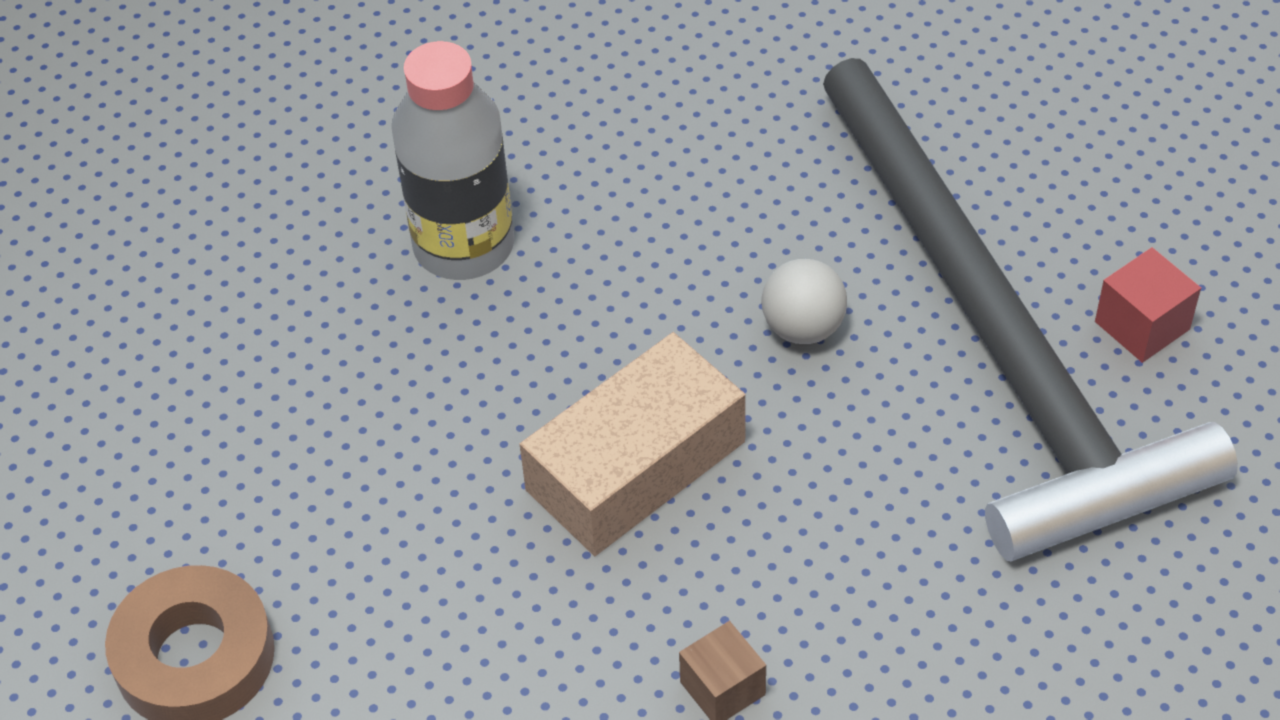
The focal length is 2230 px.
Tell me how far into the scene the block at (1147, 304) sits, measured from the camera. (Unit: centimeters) 101.6 cm
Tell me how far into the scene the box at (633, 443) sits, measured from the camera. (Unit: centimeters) 97.0 cm
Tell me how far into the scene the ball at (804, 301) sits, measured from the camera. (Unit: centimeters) 101.8 cm
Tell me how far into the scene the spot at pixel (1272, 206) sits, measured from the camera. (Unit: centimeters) 109.0 cm
